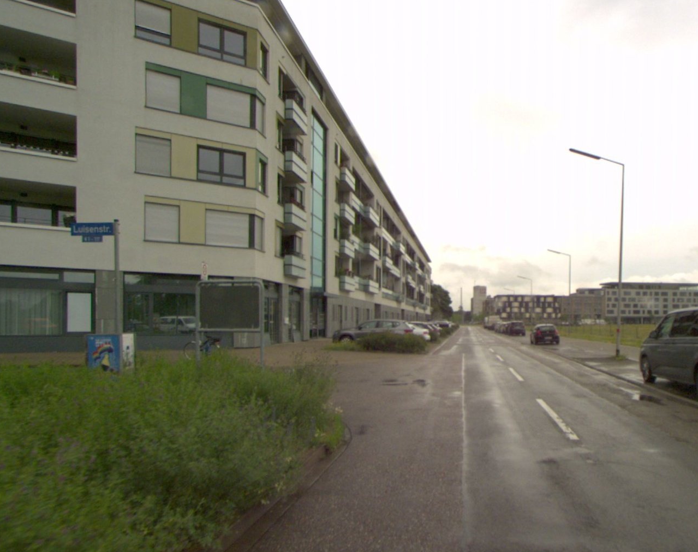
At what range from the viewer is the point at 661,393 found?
32.4 ft

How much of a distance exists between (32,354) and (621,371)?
21762 millimetres

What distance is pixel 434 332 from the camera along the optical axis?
35.4 m

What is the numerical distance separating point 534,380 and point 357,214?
36836 millimetres

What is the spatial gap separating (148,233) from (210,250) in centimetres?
239

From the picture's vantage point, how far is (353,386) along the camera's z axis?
12.4m

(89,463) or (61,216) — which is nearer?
(89,463)

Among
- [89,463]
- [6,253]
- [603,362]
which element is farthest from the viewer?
[6,253]

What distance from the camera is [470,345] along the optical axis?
98.5ft

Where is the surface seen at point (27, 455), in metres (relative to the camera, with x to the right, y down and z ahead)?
(-2.16, 1.27, 3.96)

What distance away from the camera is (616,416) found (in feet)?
24.9

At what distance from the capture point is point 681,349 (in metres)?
9.30

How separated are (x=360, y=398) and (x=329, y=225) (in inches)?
1070

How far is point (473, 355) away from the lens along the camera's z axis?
2136cm

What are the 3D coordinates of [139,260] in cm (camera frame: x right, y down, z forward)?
(-822, -48, 2336)

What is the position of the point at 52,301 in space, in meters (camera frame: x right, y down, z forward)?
(-11.11, 1.16, 22.65)

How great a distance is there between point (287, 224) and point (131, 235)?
7.76 m

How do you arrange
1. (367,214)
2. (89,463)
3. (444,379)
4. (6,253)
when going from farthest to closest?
(367,214) → (6,253) → (444,379) → (89,463)

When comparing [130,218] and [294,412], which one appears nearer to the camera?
[294,412]

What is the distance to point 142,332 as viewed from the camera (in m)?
23.4

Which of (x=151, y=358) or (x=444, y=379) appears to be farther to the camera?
(x=444, y=379)

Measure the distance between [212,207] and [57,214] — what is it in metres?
6.39

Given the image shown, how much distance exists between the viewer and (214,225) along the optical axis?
2456 centimetres
